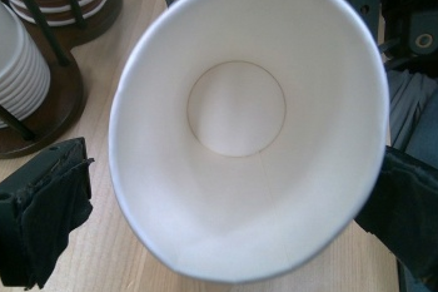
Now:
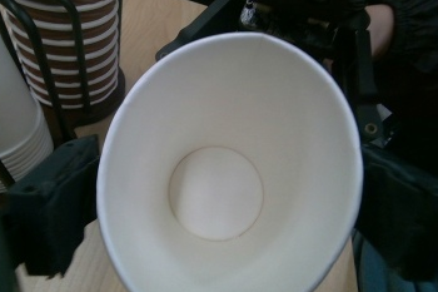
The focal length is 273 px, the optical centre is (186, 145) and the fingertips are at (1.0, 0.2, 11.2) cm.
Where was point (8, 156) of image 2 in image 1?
out of view
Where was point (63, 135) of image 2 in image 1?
[58, 59]
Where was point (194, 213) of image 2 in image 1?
[215, 132]
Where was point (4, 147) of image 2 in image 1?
out of view
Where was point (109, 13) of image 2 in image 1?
out of view
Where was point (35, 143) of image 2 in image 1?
[25, 67]
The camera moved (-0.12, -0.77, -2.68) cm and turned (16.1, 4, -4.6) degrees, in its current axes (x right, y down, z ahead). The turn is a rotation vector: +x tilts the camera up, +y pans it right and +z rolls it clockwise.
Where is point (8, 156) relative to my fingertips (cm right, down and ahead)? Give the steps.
Match in image 1: out of view, so can't triangulate
Estimated depth: about 18.1 cm
Right of the camera: about -12.0 cm
Down from the camera: about 0.7 cm
From the fingertips = (right, down, depth) - fingertips = (-12.0, 0.7, 18.1) - (1.0, 0.2, 11.2) = (-13.0, 0.5, 6.9) cm
Would closing now pinch that exact spot? no
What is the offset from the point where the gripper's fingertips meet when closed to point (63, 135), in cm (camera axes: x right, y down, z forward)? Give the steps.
Match in image 1: (58, 59)
Lens distortion: small
Corrected for the turn = (58, 59) rotated by (-16.1, -4, 4.6) degrees = (46, 126)
Disparity in x = 46 - 63 = -17 px
Pixels from centre = 46 - 186 = -140 px
Depth = (focal length * move right - pixels from centre * move ahead) / disparity = (273 * (-0.12) - (-140) * (-2.68)) / (-17) = (-32.76 - 375.2) / (-17) = -407.96 / (-17) = 24.0 cm
Right of the camera = (x - centre x) * depth / focal length = (63 - 186) * 24.0 / 273 = -10.8 cm
Down from the camera = (y - centre y) * depth / focal length = (135 - 145) * 24.0 / 273 = -0.9 cm
From the fingertips = (right, down, depth) - fingertips = (-10.8, -0.9, 24.0) - (1.0, 0.2, 11.2) = (-11.8, -1.1, 12.8) cm
Would closing now pinch that exact spot? no
